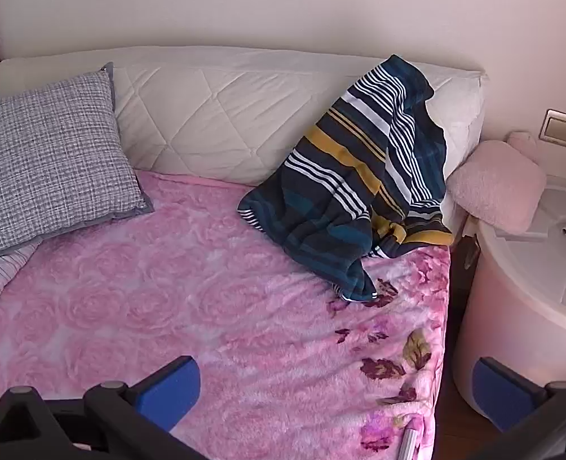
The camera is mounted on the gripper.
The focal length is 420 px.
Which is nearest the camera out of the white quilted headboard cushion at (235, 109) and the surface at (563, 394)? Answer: Depth-wise, of the white quilted headboard cushion at (235, 109) and the surface at (563, 394), the nearer is the surface at (563, 394).
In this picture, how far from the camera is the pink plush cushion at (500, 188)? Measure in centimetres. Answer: Measured from the camera, the pink plush cushion at (500, 188) is 71.1 cm away.
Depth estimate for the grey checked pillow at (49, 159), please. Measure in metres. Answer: The grey checked pillow at (49, 159) sits 0.781 m from the camera.
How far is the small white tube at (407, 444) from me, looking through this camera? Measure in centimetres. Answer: The small white tube at (407, 444) sits 46.8 cm from the camera.
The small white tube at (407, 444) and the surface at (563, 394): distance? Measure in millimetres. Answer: A string stretched from the small white tube at (407, 444) to the surface at (563, 394) would measure 463 mm.
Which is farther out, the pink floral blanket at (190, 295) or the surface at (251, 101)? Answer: Between the pink floral blanket at (190, 295) and the surface at (251, 101), the one lying at greater depth is the surface at (251, 101).
